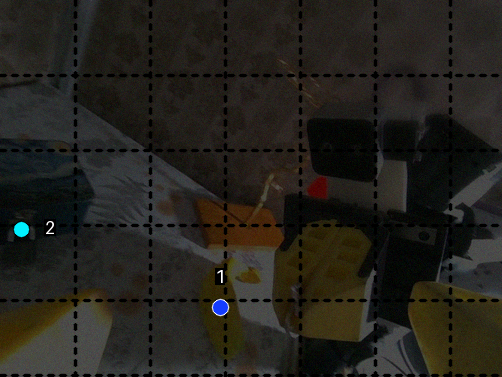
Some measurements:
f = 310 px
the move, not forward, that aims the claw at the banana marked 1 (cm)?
5.2 cm to the left, then 28.6 cm down
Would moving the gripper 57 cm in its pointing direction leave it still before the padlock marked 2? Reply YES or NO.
NO
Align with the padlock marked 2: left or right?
Left
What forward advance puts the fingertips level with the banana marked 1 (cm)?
26.3 cm
